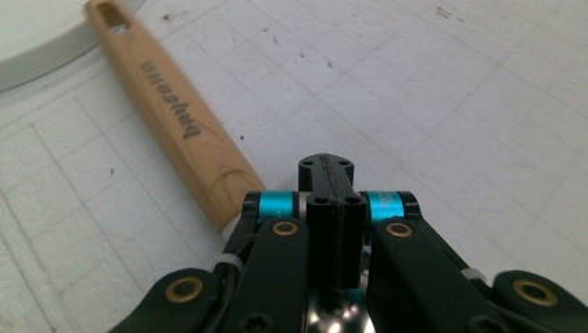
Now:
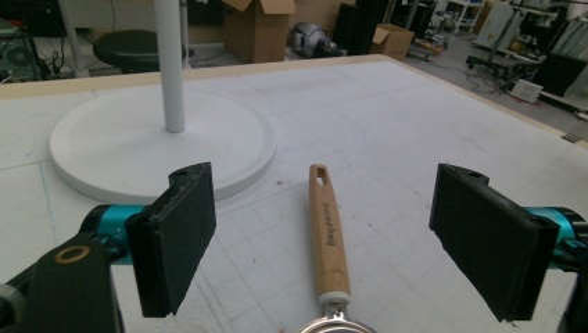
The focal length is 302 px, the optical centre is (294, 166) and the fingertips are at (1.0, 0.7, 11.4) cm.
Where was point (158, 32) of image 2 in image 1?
out of view
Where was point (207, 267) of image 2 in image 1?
[23, 200]
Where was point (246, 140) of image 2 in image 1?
out of view
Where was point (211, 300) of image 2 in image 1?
[26, 262]
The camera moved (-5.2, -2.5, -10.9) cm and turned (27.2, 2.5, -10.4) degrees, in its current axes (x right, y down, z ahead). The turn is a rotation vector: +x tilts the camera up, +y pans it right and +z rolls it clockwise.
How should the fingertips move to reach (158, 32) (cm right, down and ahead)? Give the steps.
Same point in image 1: out of view, so can't triangulate
Depth ≈ 25.2 cm
Right of the camera = (x - centre x) * depth / focal length = (158 - 294) * 25.2 / 302 = -11.3 cm
Down from the camera = (y - centre y) * depth / focal length = (32 - 166) * 25.2 / 302 = -11.2 cm
From the fingertips = (right, down, depth) - fingertips = (-11.3, -11.2, 25.2) - (1.0, 0.7, 11.4) = (-12.3, -11.9, 13.8) cm
If I closed now, would that point be between the fingertips? no
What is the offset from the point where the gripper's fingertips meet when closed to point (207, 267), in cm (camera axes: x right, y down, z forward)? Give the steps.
Same point in image 1: (23, 200)
Lens distortion: small
Without the rotation = (23, 200) rotated by (-27.2, -2.5, 10.4) degrees = (-61, 304)
Parallax in x = -61 - 207 = -268 px
Pixels from centre = -61 - 294 = -355 px
Depth = (focal length * move right - pixels from centre * move ahead) / parallax = (302 * (-5.2) - (-355) * (-10.9)) / (-268) = (-1570.4 - 3869.5) / (-268) = -5439.9 / (-268) = 20.3 cm
Right of the camera = (x - centre x) * depth / focal length = (207 - 294) * 20.3 / 302 = -5.8 cm
Down from the camera = (y - centre y) * depth / focal length = (267 - 166) * 20.3 / 302 = 6.8 cm
From the fingertips = (right, down, depth) - fingertips = (-5.8, 6.8, 20.3) - (1.0, 0.7, 11.4) = (-6.8, 6.1, 8.9) cm
If I closed now, would that point be between the fingertips? no
